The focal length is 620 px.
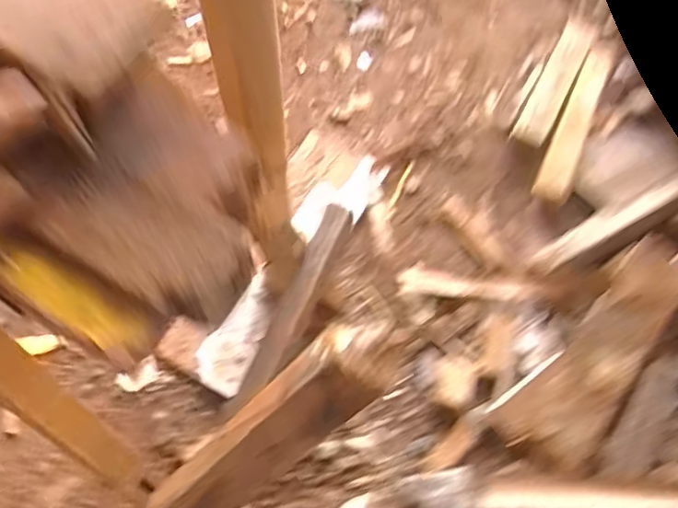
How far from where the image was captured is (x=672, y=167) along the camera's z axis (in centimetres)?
111.1

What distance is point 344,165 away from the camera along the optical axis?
116.3 centimetres

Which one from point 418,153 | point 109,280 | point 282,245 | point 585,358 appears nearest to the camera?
point 109,280

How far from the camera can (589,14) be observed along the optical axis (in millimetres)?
1321

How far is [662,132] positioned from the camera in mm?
1159

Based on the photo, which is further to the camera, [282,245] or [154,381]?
[154,381]

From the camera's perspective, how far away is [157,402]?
1.00 meters

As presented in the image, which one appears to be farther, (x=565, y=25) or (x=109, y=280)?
(x=565, y=25)

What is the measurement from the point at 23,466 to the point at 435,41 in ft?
3.55

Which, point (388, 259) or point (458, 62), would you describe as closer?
point (388, 259)

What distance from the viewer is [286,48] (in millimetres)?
1289

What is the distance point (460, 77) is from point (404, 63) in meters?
0.12

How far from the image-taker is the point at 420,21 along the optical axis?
4.346 ft

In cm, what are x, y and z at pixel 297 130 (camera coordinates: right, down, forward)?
(-8.1, -24.0, 121.1)

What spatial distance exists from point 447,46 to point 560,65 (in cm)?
22.9

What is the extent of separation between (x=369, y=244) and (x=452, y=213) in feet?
0.56

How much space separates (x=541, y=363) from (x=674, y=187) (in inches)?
15.71

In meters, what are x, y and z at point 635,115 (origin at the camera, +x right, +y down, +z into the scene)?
(0.565, -0.265, 1.191)

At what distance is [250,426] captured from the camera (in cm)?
49.5

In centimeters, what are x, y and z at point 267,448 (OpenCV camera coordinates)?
(-5.8, 15.7, 50.2)

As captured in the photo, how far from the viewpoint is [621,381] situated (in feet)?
3.18

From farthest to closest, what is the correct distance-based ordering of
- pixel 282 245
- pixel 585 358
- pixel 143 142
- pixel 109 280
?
pixel 585 358 > pixel 282 245 > pixel 143 142 > pixel 109 280

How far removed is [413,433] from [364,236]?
0.34 meters
